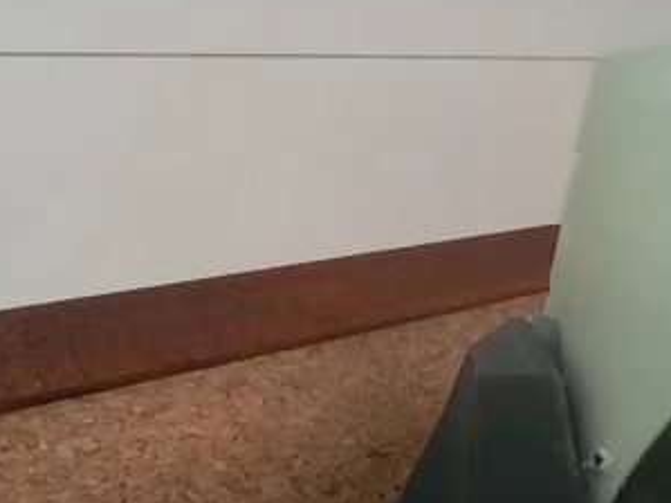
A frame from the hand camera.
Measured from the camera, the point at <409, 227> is 8.6 inches away.
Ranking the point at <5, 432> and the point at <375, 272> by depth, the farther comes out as the point at <375, 272>.
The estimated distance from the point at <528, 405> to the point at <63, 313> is 3.9 inches.
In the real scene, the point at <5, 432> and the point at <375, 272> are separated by 3.0 inches, point to point.
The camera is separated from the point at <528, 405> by 2.8 inches.
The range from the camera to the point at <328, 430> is 6.0 inches.
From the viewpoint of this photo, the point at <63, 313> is 5.9 inches away.
